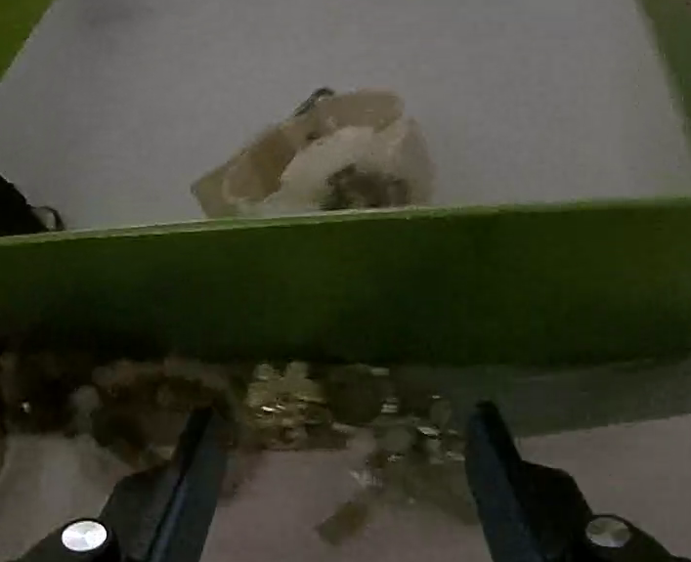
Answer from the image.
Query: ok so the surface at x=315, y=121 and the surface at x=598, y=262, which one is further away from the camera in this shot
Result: The surface at x=315, y=121.
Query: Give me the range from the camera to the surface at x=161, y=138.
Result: 0.234 meters.
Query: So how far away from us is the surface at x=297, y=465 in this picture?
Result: 0.162 meters.
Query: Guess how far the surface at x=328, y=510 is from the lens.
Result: 0.153 meters.
